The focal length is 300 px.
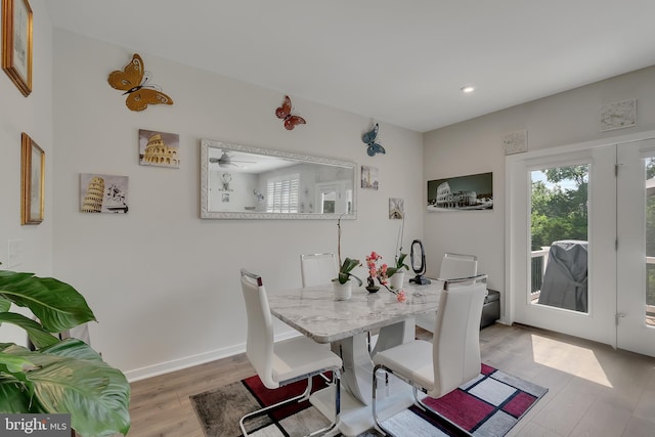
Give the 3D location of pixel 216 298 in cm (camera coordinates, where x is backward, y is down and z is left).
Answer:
(-276, 73, 102)

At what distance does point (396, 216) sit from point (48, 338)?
3899mm

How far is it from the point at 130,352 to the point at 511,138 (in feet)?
14.4

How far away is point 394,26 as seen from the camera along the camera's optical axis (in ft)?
6.93

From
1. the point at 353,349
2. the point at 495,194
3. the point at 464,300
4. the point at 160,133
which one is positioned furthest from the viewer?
the point at 495,194

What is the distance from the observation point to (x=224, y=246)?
281cm

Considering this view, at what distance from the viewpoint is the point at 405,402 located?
205 cm

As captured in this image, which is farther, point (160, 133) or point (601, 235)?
point (601, 235)

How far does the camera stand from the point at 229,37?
2.24 meters

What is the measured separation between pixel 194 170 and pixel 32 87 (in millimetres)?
1181

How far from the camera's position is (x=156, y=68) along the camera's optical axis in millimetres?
2471

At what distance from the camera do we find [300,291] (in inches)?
93.0

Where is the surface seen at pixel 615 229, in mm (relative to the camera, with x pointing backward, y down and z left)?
(-2883, 108, -2766)

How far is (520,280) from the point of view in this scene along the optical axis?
11.7 ft

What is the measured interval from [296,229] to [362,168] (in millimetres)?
1217

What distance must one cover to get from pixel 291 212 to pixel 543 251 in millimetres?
2872

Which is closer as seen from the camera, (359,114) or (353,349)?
(353,349)

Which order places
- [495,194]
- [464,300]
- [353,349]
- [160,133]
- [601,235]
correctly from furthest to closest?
1. [495,194]
2. [601,235]
3. [160,133]
4. [353,349]
5. [464,300]

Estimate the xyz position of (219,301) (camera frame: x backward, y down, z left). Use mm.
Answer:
(-2781, 768, 1000)

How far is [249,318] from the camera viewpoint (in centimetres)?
177

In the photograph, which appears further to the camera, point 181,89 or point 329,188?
point 329,188

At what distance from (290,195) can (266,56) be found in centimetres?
130

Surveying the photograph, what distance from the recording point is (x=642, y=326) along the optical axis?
9.01 ft
